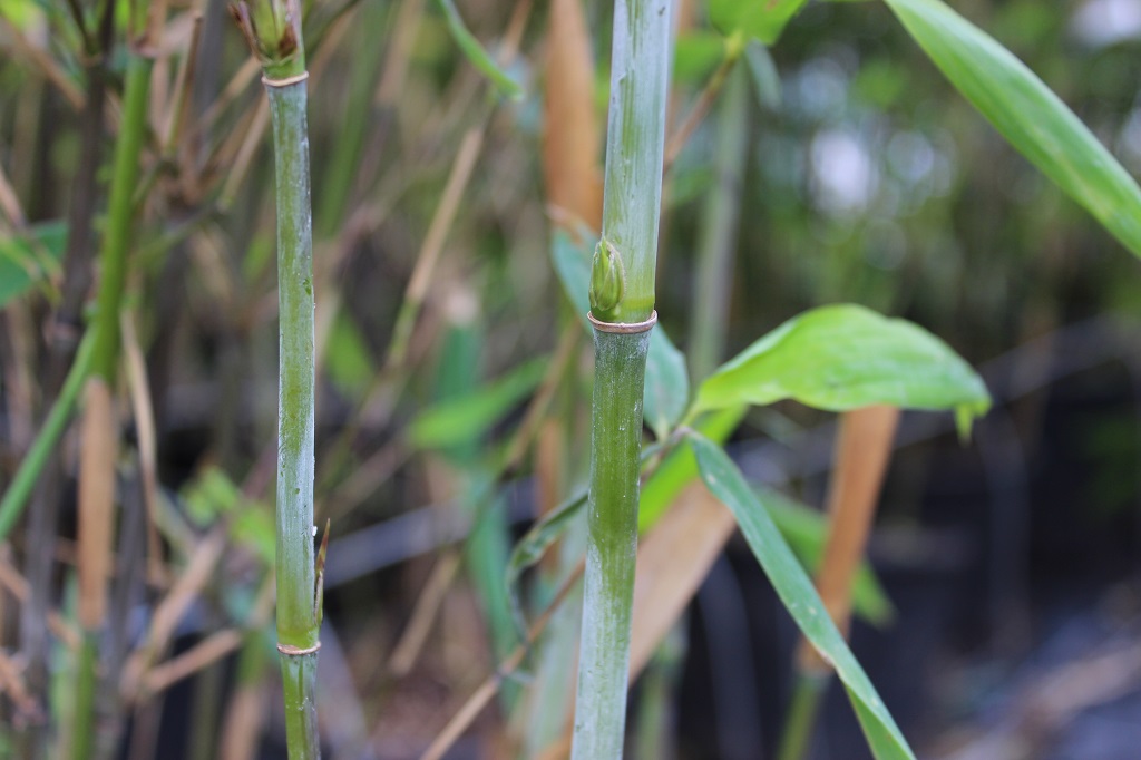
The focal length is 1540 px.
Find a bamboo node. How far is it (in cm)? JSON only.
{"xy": [624, 324], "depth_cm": 29.5}
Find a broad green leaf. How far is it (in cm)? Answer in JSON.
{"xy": [847, 368], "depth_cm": 36.0}
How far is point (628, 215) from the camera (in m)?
0.288
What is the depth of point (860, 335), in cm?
36.7
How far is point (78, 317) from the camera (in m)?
0.410
